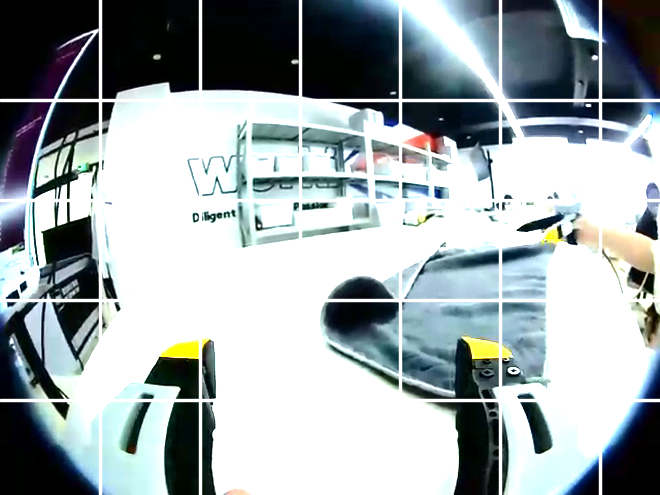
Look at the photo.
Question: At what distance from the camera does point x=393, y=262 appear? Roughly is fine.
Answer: about 0.5 meters

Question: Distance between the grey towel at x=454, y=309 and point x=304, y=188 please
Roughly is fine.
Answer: about 2.8 meters

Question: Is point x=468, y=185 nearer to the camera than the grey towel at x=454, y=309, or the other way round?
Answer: the grey towel at x=454, y=309

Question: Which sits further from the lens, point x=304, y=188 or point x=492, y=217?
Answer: point x=304, y=188

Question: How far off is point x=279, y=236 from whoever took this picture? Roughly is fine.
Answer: about 2.7 meters

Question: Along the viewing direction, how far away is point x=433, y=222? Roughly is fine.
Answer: about 1.5 meters

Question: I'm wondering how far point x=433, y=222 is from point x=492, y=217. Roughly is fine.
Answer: about 0.6 meters

